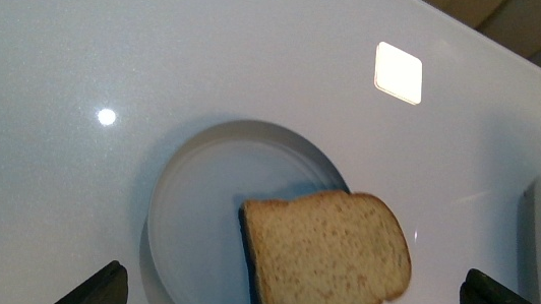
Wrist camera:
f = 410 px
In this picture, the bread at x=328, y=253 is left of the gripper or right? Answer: right
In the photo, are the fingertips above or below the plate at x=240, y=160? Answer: below
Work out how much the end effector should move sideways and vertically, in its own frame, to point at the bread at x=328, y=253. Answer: 5.5 cm to the right / 14.9 cm down
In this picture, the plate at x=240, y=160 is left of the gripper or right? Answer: left
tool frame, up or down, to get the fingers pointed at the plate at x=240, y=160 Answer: down
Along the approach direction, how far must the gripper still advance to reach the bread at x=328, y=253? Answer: 19.8 cm
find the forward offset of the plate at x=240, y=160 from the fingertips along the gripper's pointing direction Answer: 26.7 cm
